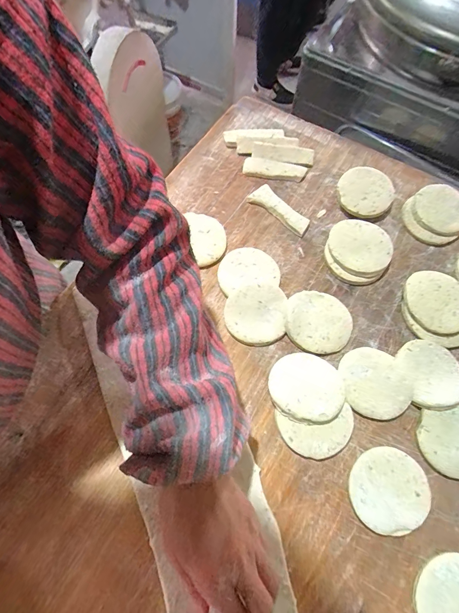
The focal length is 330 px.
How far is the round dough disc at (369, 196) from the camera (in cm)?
45.3
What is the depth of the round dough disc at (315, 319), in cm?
39.1
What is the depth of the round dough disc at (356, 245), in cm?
41.9
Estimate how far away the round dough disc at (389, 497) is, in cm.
32.7
